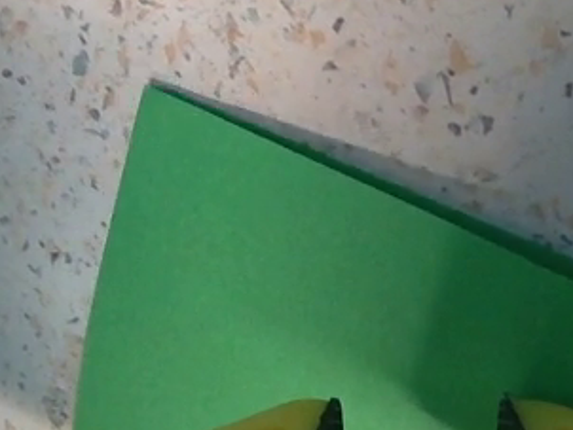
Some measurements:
In three-dimensional space, how far apart are the paper @ (293,288) and the spot at (255,112)? Reply in plain English. Answer: The direct distance between the paper @ (293,288) and the spot at (255,112) works out to 1.1 inches.
Please tell me the depth of the spot at (48,341) as seen from the camera. Reply in plain English. Answer: The distance between the lens and the spot at (48,341) is 6.5 inches.
I'm trying to figure out if the spot at (332,177) or the spot at (183,197) is closer to the camera. Which? Reply in plain English. Answer: Of the spot at (183,197) and the spot at (332,177), the one nearer the lens is the spot at (332,177).
Along the viewing direction, how far away is the spot at (118,245)? Reply in plain English. Answer: The spot at (118,245) is at a depth of 5.7 inches.
how far away is the paper @ (293,288) from the camera in this shot
Reply in plain English. Answer: From the lens, the paper @ (293,288) is about 4.7 inches away.
Camera distance of the spot at (314,286)? Reply in plain English. Answer: The distance between the lens and the spot at (314,286) is 4.6 inches.
Estimate how far from the lens the spot at (255,112) is. Reply in plain English. Answer: The picture puts the spot at (255,112) at a depth of 4.8 inches.
How far does the spot at (135,52) lie from the point of view of this shot? Reply in plain English. Answer: The depth of the spot at (135,52) is 5.3 inches.
